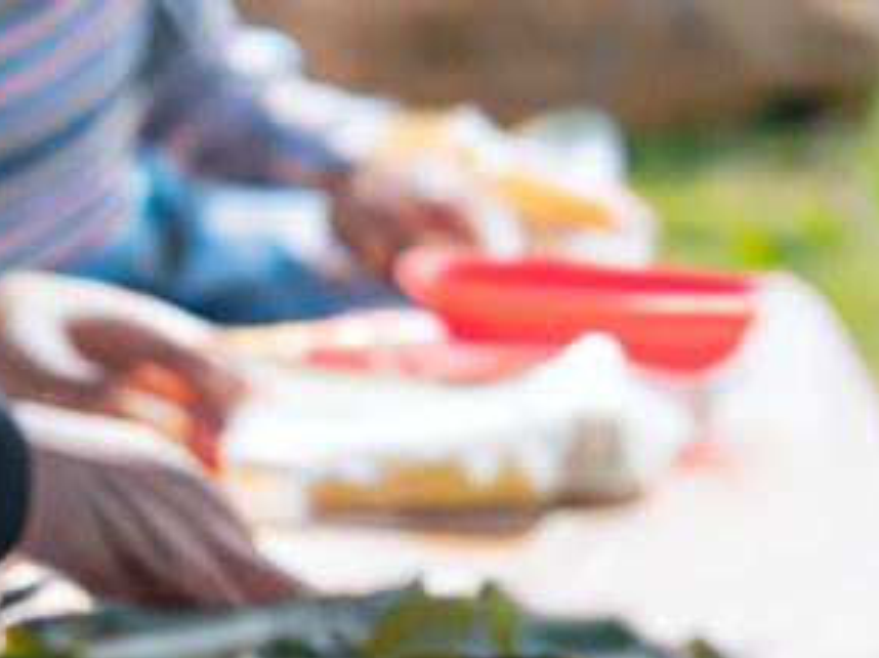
**Question:** What would a ruler say the red plastic bowl @ [585, 305] is, lengthwise?
**Answer:** Estimated 19cm.

**Question:** real length of the crumpled plastic wrap @ [462, 435]?
**Answer:** It comes to about 23cm.

**Question:** what is distance of the red plastic bowl @ [585, 305] to the camera
**Answer:** Its depth is about 251cm.

